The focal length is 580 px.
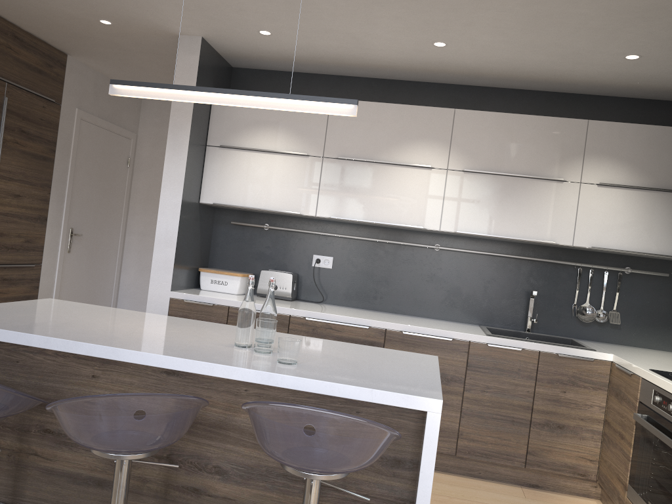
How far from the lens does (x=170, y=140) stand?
12.3ft

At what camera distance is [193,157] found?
383 centimetres

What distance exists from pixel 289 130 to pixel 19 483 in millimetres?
2592

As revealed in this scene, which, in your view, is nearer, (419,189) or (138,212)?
(419,189)

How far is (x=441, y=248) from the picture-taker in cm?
402

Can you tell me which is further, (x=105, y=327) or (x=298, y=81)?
(x=298, y=81)

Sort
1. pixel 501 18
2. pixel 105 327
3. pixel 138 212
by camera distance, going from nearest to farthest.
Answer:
pixel 105 327 → pixel 501 18 → pixel 138 212

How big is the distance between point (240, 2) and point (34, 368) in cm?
211

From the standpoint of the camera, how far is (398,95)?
414 cm

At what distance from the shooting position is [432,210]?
3769 mm

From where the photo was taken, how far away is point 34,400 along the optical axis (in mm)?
1870

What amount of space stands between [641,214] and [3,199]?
4219 millimetres

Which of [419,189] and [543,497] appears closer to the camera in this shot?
[543,497]

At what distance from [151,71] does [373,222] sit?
234 centimetres

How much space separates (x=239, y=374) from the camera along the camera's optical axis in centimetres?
180

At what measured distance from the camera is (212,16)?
337 cm

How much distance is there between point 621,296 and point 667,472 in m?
1.64

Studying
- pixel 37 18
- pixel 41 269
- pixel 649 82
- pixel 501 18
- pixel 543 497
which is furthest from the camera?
pixel 41 269

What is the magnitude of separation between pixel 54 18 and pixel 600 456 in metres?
4.29

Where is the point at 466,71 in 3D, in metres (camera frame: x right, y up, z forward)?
(0.85, 1.17, 3.77)

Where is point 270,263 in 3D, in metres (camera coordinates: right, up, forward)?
(-0.48, -0.08, 4.26)

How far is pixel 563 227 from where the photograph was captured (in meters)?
3.64

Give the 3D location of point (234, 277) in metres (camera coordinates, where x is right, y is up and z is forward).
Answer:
(-0.70, -0.18, 4.03)
